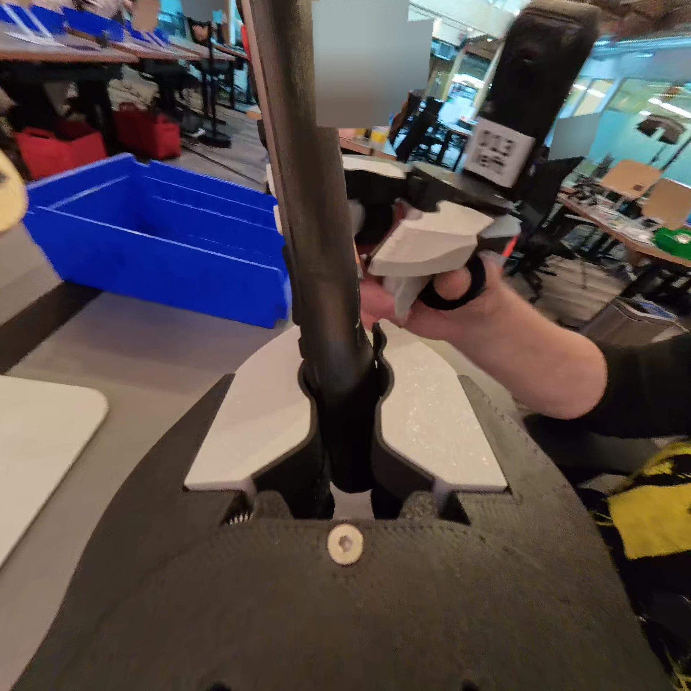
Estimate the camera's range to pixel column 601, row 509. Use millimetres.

344

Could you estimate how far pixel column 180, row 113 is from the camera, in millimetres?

3240

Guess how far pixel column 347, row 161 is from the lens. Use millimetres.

164

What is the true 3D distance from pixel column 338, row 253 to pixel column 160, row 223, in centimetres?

54.8

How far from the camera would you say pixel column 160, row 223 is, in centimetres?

49.0

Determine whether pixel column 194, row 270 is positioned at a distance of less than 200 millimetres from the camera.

No

